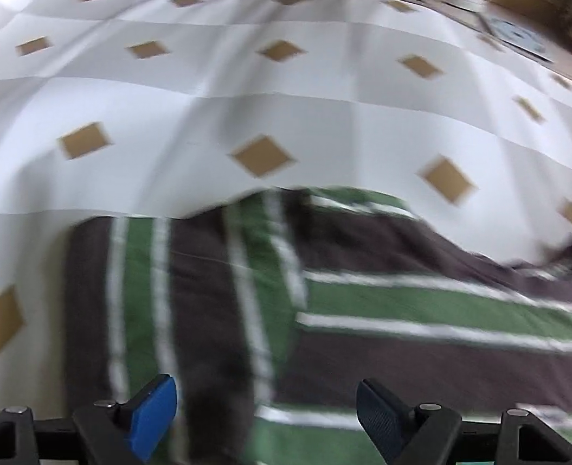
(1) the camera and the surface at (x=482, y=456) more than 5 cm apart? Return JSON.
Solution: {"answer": true}
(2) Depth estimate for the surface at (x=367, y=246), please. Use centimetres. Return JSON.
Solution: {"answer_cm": 23.9}
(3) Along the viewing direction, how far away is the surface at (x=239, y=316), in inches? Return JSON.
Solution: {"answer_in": 8.4}
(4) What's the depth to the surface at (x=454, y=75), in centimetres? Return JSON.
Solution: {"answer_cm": 45.6}
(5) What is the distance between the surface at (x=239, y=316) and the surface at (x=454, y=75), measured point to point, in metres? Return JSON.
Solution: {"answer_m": 0.421}
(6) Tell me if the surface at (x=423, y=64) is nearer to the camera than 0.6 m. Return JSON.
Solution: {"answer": true}
